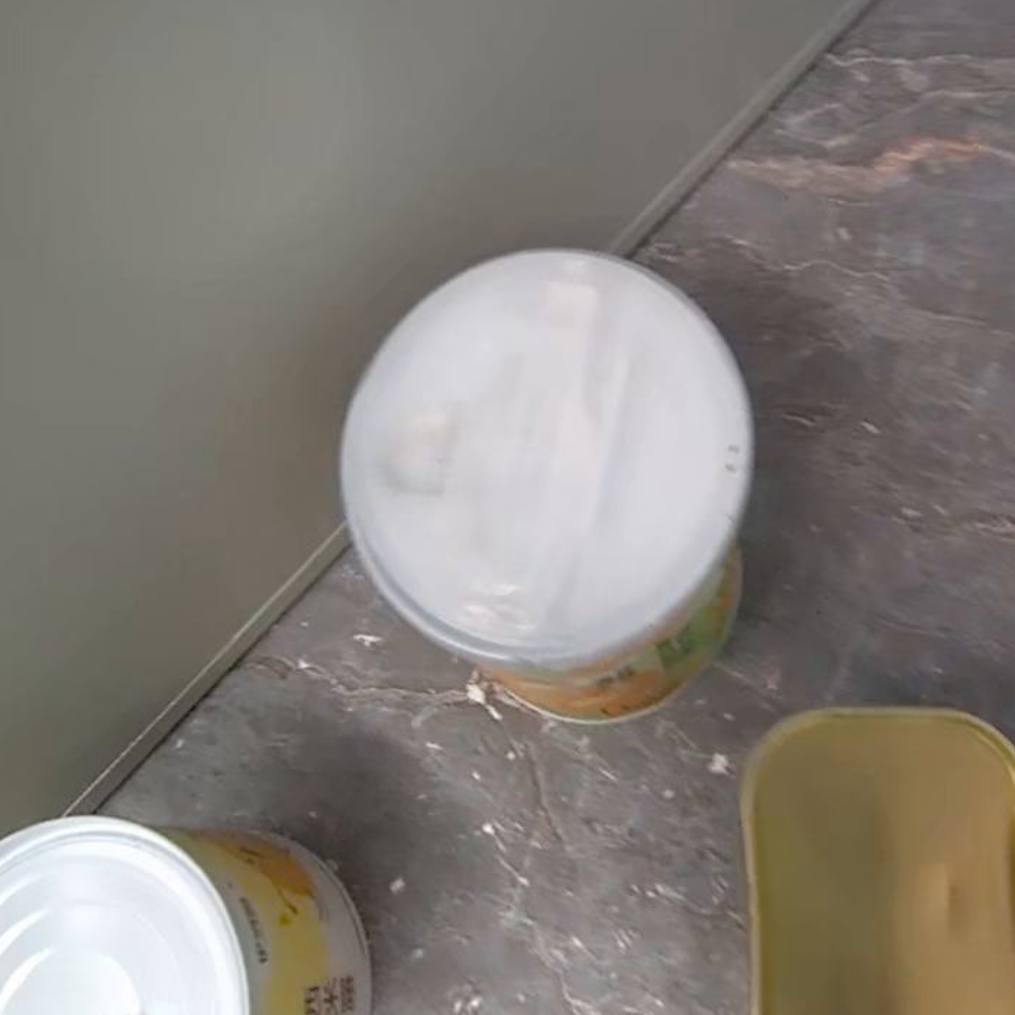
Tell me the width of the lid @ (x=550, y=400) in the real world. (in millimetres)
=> 75 millimetres
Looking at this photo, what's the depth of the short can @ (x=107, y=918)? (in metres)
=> 0.185 metres
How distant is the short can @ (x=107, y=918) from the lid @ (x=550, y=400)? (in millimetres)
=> 125 millimetres
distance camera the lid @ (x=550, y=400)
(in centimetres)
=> 18.1 centimetres
